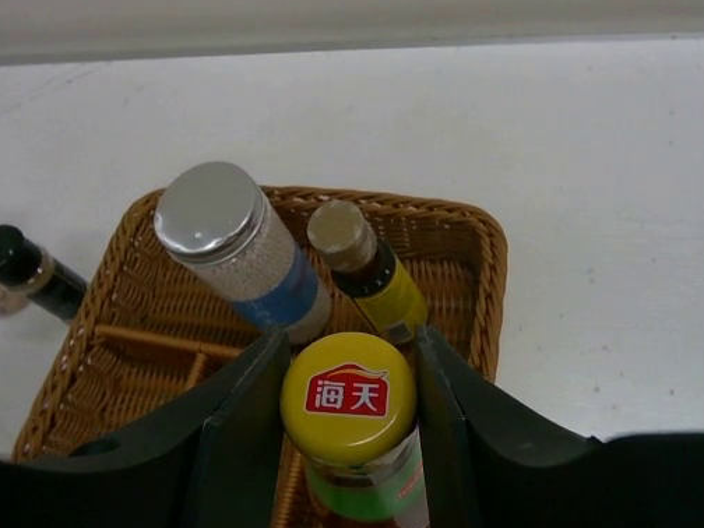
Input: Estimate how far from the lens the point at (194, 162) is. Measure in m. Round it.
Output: 0.53
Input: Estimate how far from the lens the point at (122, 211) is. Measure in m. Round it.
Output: 0.52
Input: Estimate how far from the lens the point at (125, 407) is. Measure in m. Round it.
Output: 0.41
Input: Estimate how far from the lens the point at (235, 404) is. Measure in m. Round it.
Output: 0.09
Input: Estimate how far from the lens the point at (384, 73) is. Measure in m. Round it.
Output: 0.54
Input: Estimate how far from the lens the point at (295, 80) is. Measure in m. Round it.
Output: 0.56
